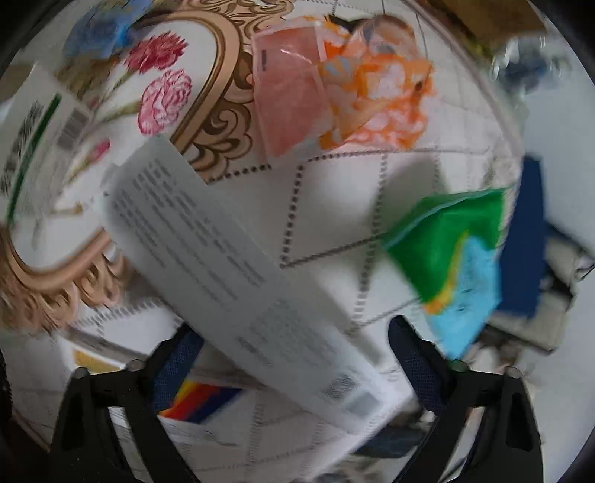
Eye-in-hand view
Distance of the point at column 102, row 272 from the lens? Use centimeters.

9.0 centimeters

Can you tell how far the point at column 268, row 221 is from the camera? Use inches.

4.5 inches

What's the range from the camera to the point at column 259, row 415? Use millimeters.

125 millimeters

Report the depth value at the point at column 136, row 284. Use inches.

3.9 inches

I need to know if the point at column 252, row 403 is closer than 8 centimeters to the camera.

no

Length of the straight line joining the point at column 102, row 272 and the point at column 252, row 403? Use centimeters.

11.9 centimeters

